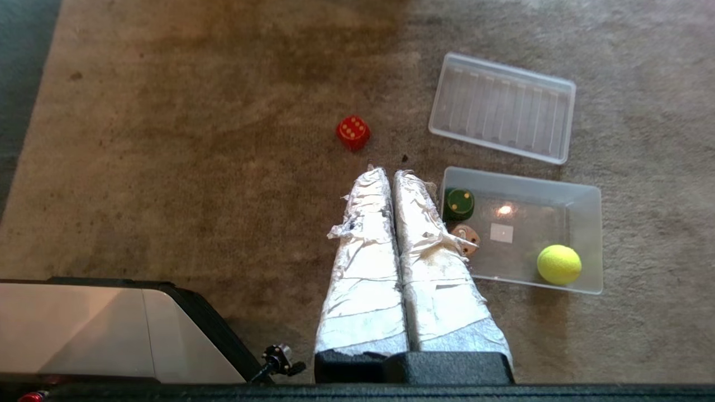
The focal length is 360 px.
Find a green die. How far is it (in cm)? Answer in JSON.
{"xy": [459, 202], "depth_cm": 61.7}
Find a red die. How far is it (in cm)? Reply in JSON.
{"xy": [353, 132], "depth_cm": 66.3}
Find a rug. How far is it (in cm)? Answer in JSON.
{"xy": [167, 168], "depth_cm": 69.5}
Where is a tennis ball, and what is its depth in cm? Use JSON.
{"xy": [559, 263], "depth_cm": 59.3}
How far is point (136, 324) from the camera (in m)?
0.39
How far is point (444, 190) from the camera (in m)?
0.64
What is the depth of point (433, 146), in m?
0.70
